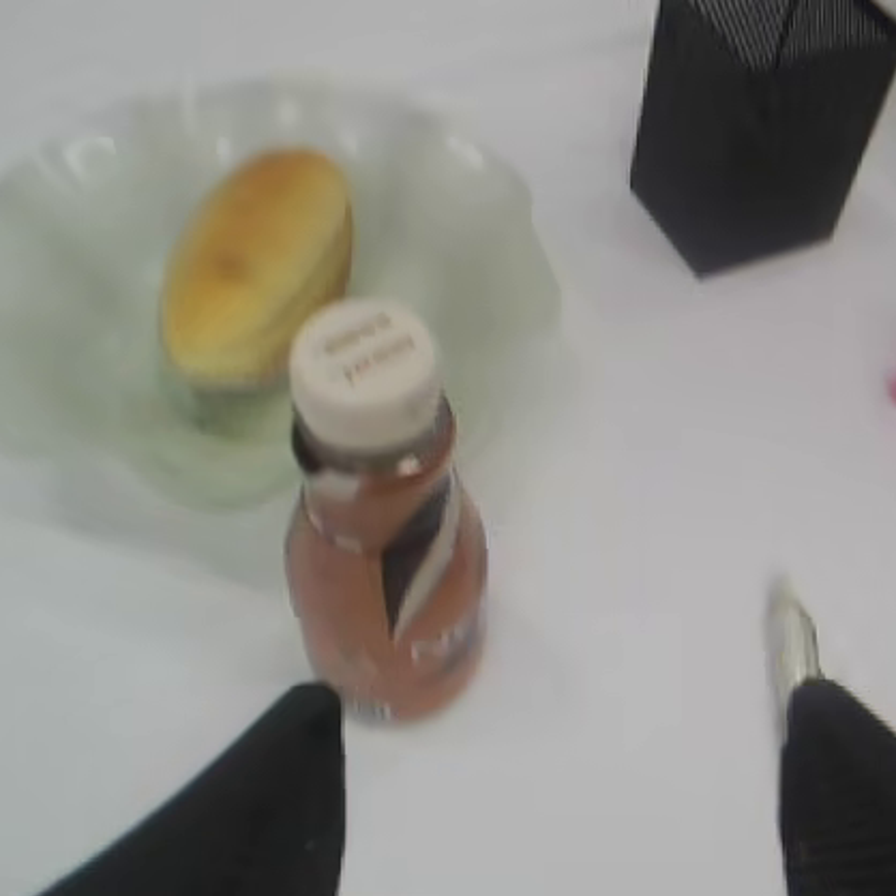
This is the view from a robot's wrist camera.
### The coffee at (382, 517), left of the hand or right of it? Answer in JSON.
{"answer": "left"}

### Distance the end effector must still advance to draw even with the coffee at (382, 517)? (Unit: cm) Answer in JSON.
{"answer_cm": 12.7}

